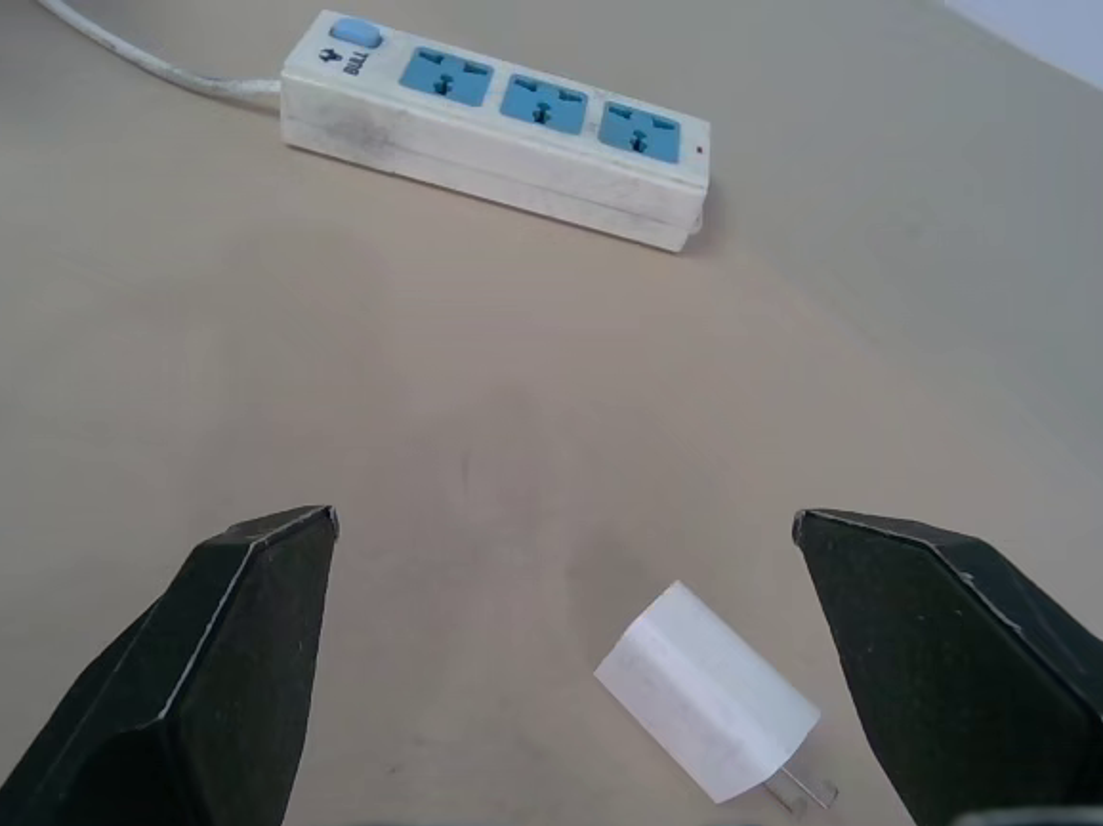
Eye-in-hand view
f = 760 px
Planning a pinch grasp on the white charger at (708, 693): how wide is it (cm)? 5.0
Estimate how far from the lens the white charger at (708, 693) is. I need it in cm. 18.8
